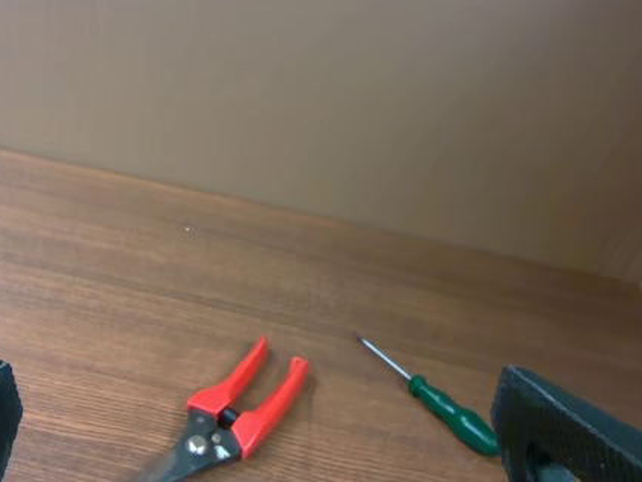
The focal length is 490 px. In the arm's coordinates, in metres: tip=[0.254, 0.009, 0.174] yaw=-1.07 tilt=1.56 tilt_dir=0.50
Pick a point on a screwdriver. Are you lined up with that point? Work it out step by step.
Screwdriver: at (473, 431)
Where the gripper would land, going straight down: below the picture
Offset right in the picture ≈ 0.193 m
Offset up in the picture ≈ 0.171 m
Picture right, in the arm's axes = (cos(yaw), sin(yaw)) = (cos(-1.07), sin(-1.07)) = (0.480, -0.877)
Picture up, in the arm's axes = (-sin(yaw), cos(yaw)) = (0.877, 0.480)
Move = offset right × picture right + offset up × picture up = 0.193 × (0.480, -0.877) + 0.171 × (0.877, 0.480) = (0.243, -0.087) m
Target = tip + move = (0.254, 0.009) + (0.243, -0.087) = (0.497, -0.078) m
Distance to move = √(0.243² + (-0.087)²) = 0.258 m
Lined up (within 0.02 m)? 0.258 ≥ 0.02, so no
